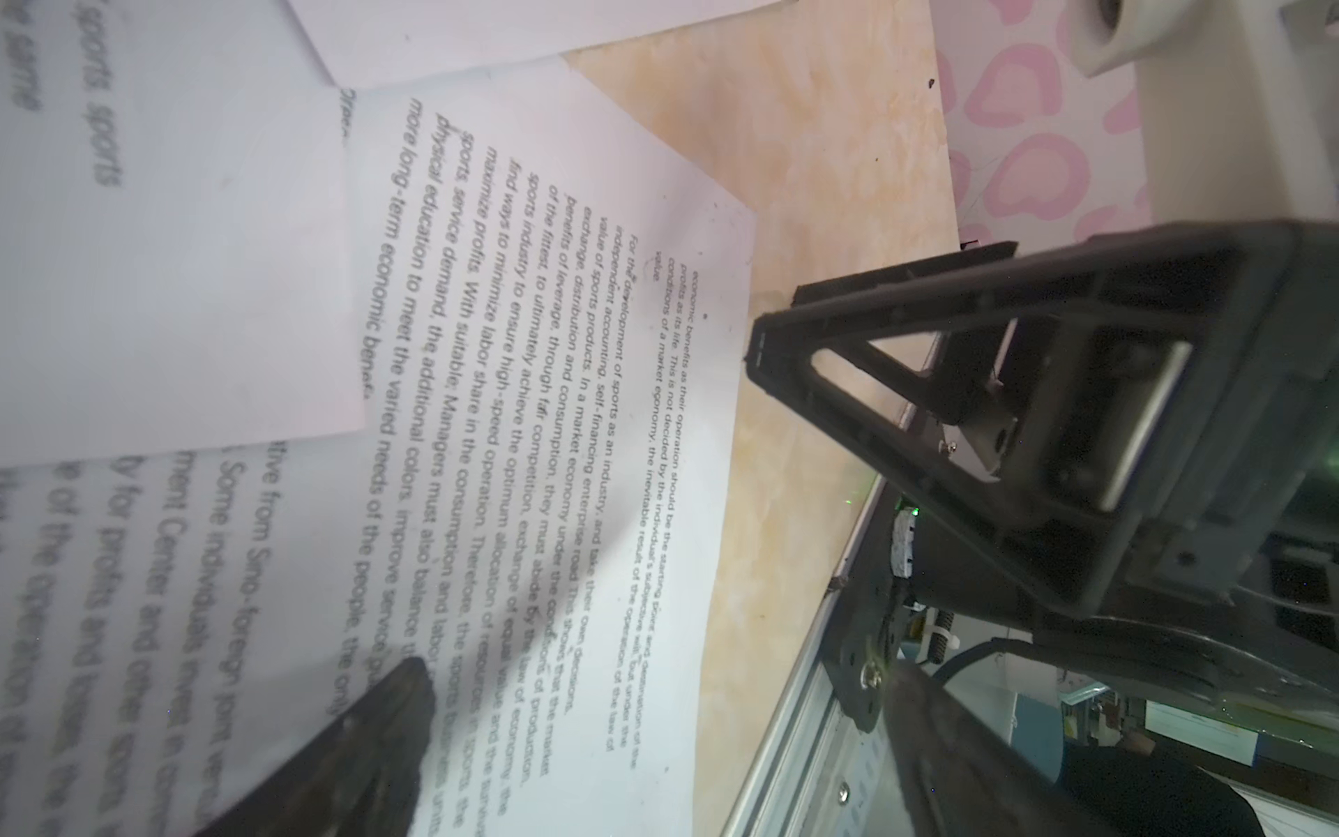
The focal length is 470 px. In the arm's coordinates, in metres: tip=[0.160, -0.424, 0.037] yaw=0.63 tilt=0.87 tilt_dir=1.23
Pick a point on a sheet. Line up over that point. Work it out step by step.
Sheet: pixel (495, 536)
Going straight down, the gripper lands at: (550, 628)
Offset right in the picture ≈ -0.014 m
Offset up in the picture ≈ 0.025 m
Picture right, in the arm's axes = (cos(yaw), sin(yaw)) = (cos(0.63), sin(0.63)) = (0.808, 0.589)
Picture up, in the arm's axes = (-sin(yaw), cos(yaw)) = (-0.589, 0.808)
Move = offset right * picture right + offset up * picture up = -0.014 * (0.808, 0.589) + 0.025 * (-0.589, 0.808) = (-0.026, 0.012) m
New position = tip + move = (0.160, -0.424) + (-0.026, 0.012) = (0.134, -0.412) m
Distance to move = sqrt((-0.026)^2 + 0.012^2) = 0.029 m
Lined up to begin with (within 0.02 m)? 0.029 >= 0.02, so no
